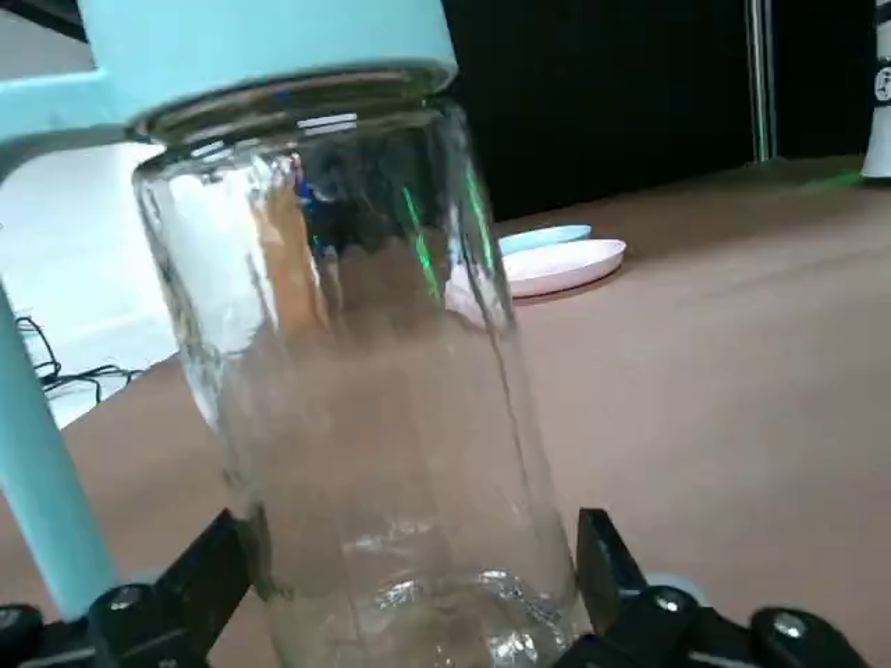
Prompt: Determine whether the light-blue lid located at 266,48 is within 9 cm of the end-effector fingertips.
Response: No.

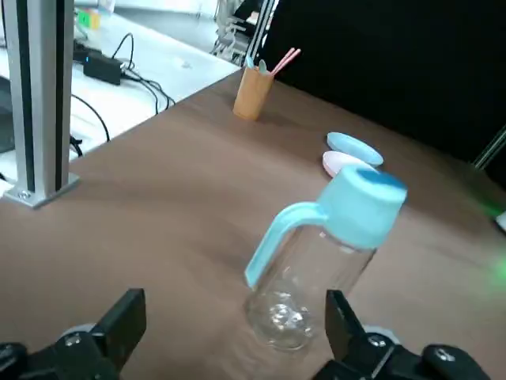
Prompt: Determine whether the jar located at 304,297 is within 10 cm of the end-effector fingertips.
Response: No.

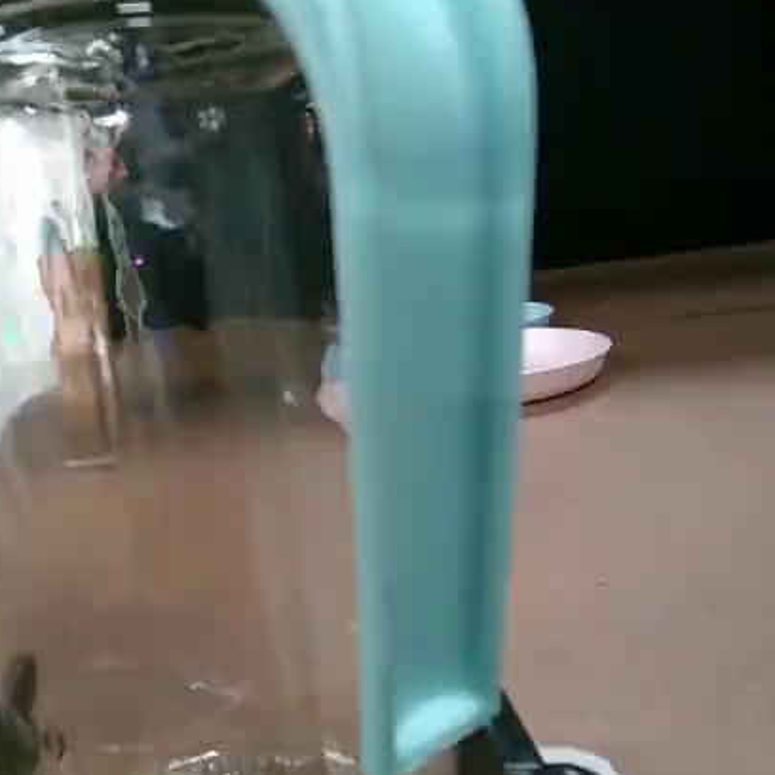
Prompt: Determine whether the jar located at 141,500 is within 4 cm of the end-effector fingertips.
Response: No.

